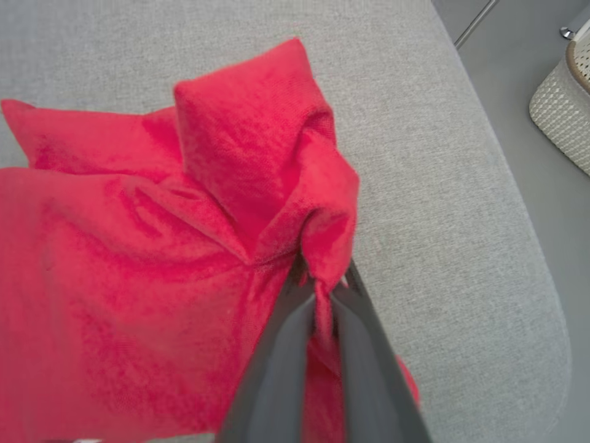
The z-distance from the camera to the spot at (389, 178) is 18 centimeters.
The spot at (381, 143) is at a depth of 18 centimeters.
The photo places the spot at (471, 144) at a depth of 19 centimeters.
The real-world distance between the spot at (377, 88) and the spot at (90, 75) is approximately 18 centimeters.
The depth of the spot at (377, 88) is 19 centimeters.
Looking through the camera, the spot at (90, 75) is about 19 centimeters away.
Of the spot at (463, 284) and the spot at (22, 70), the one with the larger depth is the spot at (22, 70).
